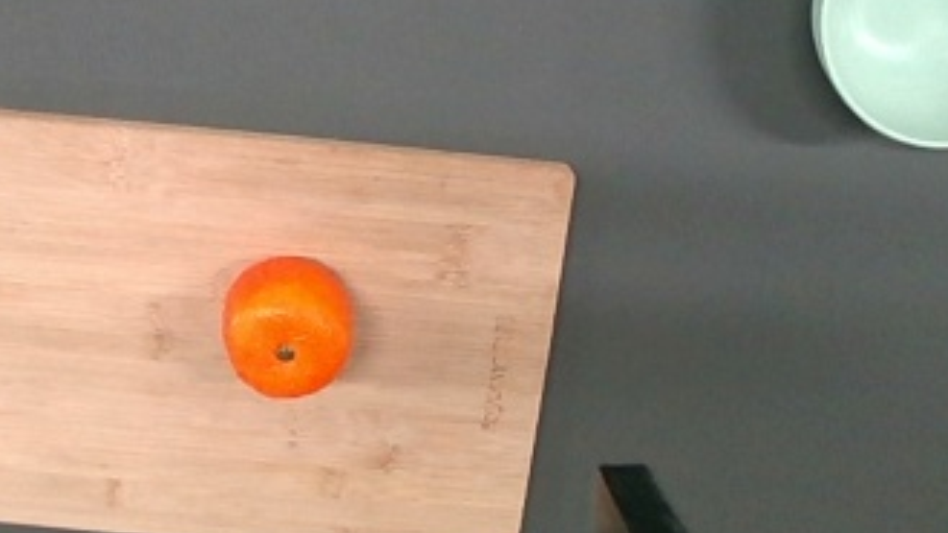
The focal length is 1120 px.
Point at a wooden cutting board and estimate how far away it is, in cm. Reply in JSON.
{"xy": [99, 410], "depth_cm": 62.2}
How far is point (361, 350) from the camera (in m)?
0.614
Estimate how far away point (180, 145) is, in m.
0.589
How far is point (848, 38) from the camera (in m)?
0.576
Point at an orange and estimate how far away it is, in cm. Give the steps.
Position in the image: (286, 324)
Endpoints: (288, 257), (288, 396)
Apparent size = 396 - 257 = 139 px
True size ~ 7.0 cm
Depth = focal length * true size / apparent size = 1120 * 7.0 / 139 = 56.4 cm
